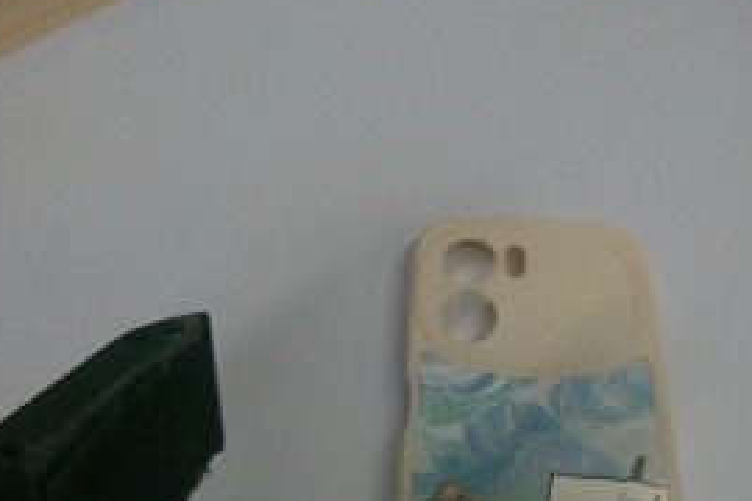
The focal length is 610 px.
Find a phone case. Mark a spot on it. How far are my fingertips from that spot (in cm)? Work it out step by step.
Where the fingertips would meet: pixel (510, 335), depth ≈ 11.4 cm
Phone case: pixel (533, 435), depth ≈ 18.6 cm
Forward = object depth − fingertip depth = 18.6 − 11.4 = 7.2 cm
Right of the fingertips ≈ 1.3 cm
Down from the fingertips ≈ 3.6 cm
Total distance = √(forward² + right² + down²) = √(7.2² + 1.3² + 3.6²) = 8.2 cm
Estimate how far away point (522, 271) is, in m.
0.217
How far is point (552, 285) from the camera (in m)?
0.211
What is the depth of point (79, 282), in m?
0.212
